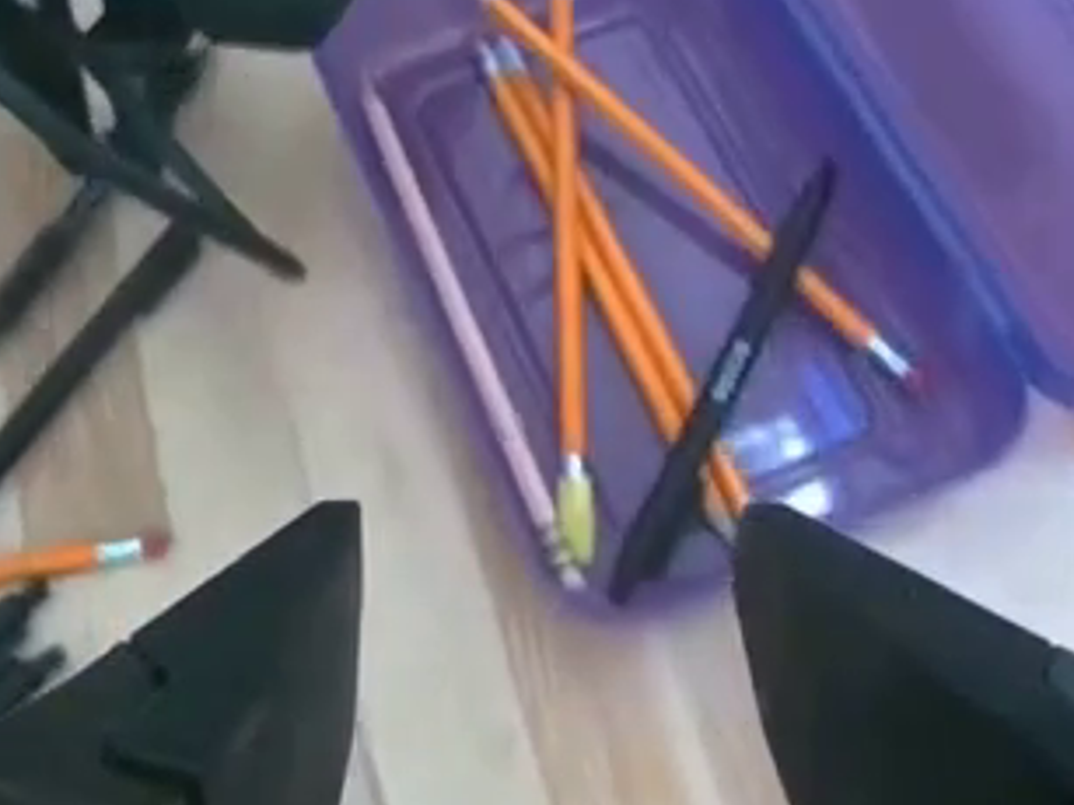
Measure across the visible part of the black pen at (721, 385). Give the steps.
Physical size: about 15.2 cm
Edge pixels: (621, 603), (825, 161)
Size in pixels = sqrt((825 - 621)^2 + (603 - 161)^2) = 487 px
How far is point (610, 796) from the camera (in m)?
0.308
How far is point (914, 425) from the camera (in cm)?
32.7
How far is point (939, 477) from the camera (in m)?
0.319
